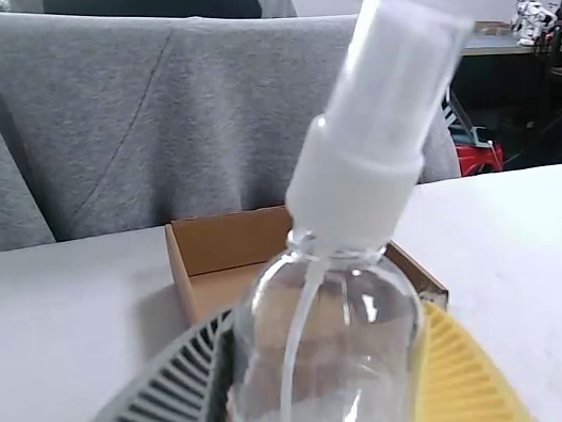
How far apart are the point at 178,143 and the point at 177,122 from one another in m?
0.02

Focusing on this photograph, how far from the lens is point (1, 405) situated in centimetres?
32.4

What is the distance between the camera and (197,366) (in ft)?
0.34

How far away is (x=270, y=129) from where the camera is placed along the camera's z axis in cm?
53.3

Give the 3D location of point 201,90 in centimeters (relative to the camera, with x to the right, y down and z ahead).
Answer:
(-7.9, -12.0, 48.6)

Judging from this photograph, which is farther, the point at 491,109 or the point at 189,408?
the point at 491,109

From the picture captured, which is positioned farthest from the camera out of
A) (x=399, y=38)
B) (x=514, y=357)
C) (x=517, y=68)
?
(x=517, y=68)

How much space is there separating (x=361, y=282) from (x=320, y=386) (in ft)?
0.09

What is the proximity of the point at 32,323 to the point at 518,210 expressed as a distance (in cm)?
51.7

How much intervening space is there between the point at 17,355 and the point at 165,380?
32.4 centimetres

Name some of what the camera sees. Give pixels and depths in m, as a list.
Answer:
- spray bottle (330, 335): 0.108 m

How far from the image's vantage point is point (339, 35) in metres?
0.51

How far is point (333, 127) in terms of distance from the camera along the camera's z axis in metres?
0.10

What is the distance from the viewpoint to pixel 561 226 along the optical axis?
514mm

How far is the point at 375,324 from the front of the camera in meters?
0.11

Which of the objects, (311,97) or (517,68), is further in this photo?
(517,68)

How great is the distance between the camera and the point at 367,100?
0.300 ft

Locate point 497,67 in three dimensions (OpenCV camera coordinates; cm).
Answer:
(90.4, -59.8, 198.0)
